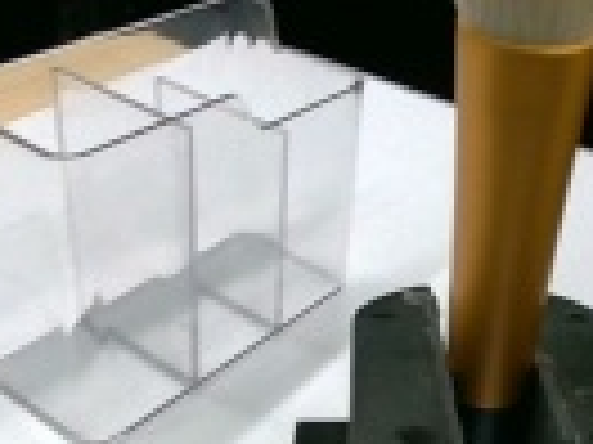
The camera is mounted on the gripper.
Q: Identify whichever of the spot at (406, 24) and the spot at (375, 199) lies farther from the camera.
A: the spot at (406, 24)
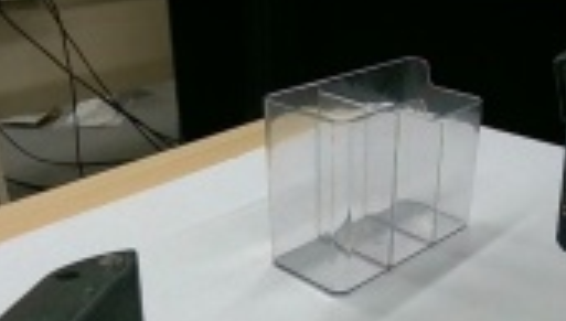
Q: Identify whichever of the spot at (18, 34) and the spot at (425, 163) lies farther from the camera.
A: the spot at (18, 34)
